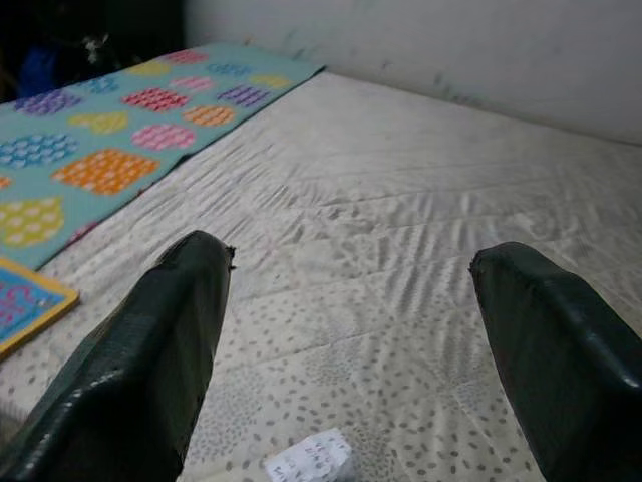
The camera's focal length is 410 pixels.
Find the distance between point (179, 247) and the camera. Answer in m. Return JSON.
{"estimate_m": 0.086}
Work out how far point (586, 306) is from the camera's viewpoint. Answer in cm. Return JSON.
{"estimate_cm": 6.7}
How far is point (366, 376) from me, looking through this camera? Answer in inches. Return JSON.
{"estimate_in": 18.5}
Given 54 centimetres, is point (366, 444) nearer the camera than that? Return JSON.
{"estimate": true}
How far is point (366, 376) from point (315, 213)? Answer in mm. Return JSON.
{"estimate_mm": 330}
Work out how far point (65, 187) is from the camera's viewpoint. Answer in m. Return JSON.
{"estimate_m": 0.691}
